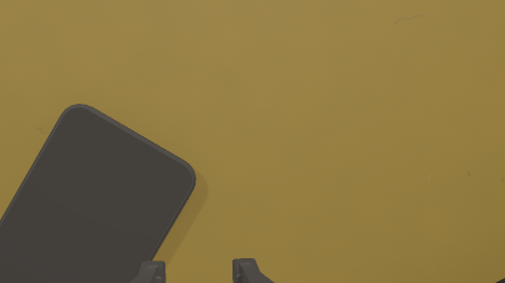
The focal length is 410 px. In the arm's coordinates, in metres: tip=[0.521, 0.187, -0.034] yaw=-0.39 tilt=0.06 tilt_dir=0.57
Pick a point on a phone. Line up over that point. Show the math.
Phone: pixel (61, 244)
Where the gripper would land: (194, 235)
Gap right in the picture: about -0.069 m
Gap up in the picture: about 0.000 m
Picture right, in the arm's axes = (cos(yaw), sin(yaw)) = (cos(-0.39), sin(-0.39)) = (0.925, -0.380)
Picture up, in the arm's axes = (-sin(yaw), cos(yaw)) = (0.380, 0.925)
Move = gap right * picture right + gap up * picture up = -0.069 * (0.925, -0.380) + 0.000 * (0.380, 0.925) = (-0.064, 0.026) m
Target = tip + move = (0.521, 0.187) + (-0.064, 0.026) = (0.457, 0.213) m
Distance to move = sqrt((-0.064)^2 + 0.026^2) = 0.069 m
Lined up before the move (within 0.02 m)? 0.069 >= 0.02, so no
